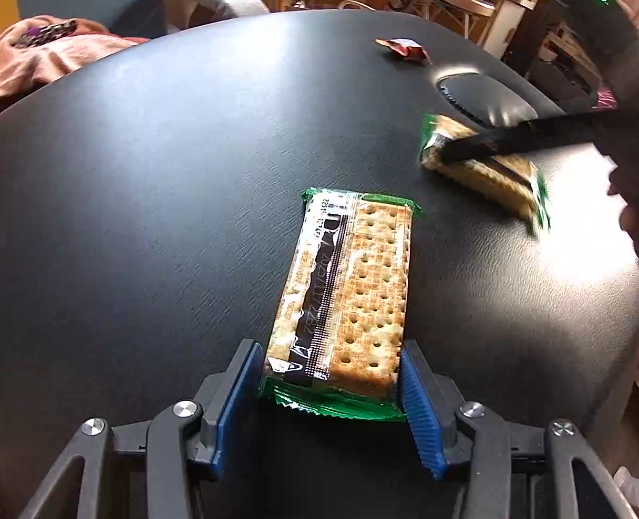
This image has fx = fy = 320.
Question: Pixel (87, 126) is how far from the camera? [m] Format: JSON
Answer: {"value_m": 0.187}

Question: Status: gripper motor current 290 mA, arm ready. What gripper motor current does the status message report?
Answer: 290 mA

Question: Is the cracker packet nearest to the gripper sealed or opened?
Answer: It appears sealed.

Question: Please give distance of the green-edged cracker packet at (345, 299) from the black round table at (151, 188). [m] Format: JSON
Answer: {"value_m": 0.128}

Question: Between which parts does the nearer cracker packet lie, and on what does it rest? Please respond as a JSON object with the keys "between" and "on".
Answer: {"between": "the gripper's two blue-padded jaws", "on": "the dark rounded surface"}

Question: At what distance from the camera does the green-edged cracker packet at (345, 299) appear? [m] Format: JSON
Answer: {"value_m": 0.122}

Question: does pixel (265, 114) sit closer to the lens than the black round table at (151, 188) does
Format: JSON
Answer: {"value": false}

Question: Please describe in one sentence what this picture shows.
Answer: Two clear, green-edged packets of crackers lie on a dark, rounded surface, with the nearer one between the blue-padded jaws of a gripper and a dark implement held over the other.

